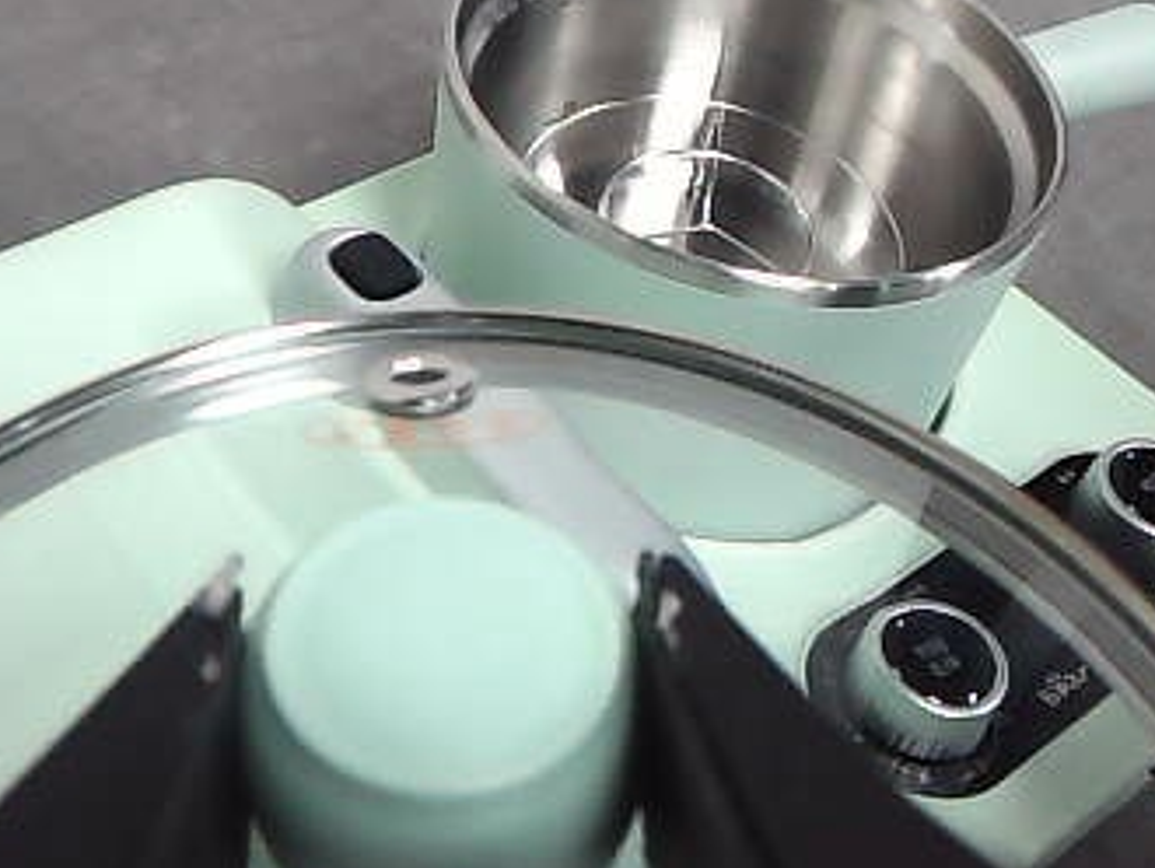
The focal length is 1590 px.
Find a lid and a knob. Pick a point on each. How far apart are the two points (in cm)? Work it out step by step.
Lid: at (281, 694), depth ≈ 10.4 cm
Knob: at (925, 680), depth ≈ 35.3 cm
Gap across the image ≈ 13.5 cm
Depth gap = 35.3 - 10.4 = 24.9 cm
Straight-line distance = √(gap across the image² + depth gap²) = √(13.5² + 24.9²) = 28.3 cm
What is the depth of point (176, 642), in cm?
10.7
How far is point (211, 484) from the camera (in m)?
0.29
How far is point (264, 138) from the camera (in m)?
0.58
